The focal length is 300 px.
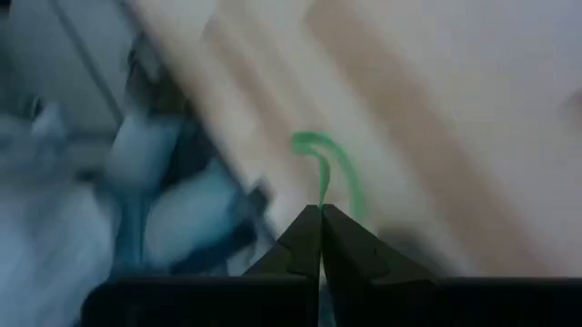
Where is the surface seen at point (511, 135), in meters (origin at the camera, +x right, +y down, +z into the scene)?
(0.128, -0.018, 0.172)

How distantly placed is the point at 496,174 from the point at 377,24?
0.123 m

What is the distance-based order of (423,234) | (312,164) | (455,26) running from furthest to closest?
(312,164) > (423,234) > (455,26)

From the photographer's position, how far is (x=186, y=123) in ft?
1.064

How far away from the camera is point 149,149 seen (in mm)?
323

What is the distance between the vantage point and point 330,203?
0.815ft

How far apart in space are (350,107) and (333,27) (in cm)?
5.9

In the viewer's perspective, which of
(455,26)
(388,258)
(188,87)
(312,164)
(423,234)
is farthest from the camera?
(188,87)

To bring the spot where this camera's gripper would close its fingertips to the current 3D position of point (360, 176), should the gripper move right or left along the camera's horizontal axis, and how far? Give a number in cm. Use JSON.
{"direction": "right", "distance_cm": 4.1}

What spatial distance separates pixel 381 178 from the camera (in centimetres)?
22.0

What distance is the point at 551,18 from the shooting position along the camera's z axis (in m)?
0.152

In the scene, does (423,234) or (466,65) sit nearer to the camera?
(466,65)

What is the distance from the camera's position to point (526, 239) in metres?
0.179

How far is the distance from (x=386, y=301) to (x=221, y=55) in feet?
0.894

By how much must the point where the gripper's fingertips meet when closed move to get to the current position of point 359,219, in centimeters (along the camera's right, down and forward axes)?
(4.3, 2.4, 12.8)

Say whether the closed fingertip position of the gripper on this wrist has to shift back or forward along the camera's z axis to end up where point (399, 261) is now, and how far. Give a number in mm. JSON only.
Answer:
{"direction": "back", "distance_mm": 43}

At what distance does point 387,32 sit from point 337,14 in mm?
39

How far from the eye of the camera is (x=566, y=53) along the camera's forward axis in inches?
5.99

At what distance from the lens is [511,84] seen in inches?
6.57

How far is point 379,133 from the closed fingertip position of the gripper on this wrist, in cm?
12.4

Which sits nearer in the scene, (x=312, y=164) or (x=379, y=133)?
(x=379, y=133)

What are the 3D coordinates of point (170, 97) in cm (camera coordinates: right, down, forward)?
(-13.4, -7.5, 32.2)

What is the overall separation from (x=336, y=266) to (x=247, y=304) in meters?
0.051

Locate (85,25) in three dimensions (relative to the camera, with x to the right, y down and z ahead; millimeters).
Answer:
(-281, -190, 398)

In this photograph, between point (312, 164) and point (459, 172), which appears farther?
point (312, 164)

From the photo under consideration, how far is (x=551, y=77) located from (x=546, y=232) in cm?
8.9

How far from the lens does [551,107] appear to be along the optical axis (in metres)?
0.160
